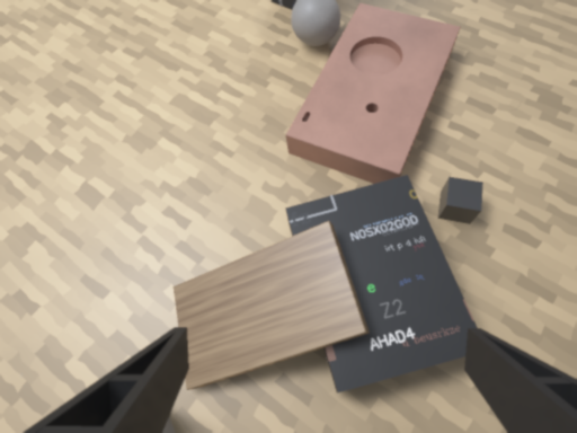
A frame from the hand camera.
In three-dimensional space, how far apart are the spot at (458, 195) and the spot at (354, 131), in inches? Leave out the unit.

3.7

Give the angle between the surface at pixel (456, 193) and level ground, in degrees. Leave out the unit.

0

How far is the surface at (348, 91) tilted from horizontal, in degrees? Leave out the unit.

0

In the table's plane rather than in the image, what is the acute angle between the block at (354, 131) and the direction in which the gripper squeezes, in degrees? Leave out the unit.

65

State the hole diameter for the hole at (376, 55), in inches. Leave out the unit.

1.8

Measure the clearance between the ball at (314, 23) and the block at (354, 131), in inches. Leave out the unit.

0.4

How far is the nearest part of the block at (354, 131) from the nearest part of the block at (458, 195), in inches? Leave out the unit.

1.3

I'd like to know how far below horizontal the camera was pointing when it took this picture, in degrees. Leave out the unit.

65

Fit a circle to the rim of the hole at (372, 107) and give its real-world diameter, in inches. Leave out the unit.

0.4

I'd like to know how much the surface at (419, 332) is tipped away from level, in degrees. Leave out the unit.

0

